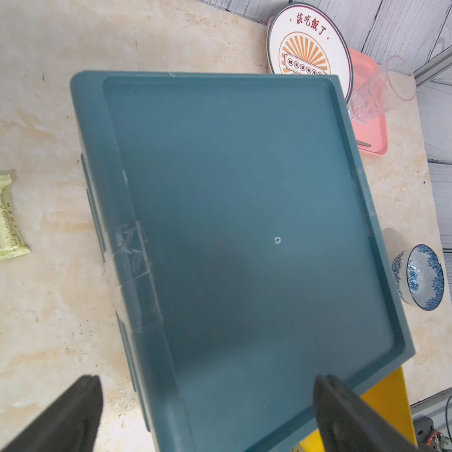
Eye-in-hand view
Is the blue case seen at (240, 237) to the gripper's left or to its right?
Right, I think.
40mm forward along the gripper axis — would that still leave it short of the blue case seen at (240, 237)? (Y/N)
Y.
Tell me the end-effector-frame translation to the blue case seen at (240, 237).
It's 24mm to the right, 23mm up and 66mm forward in the gripper's frame.
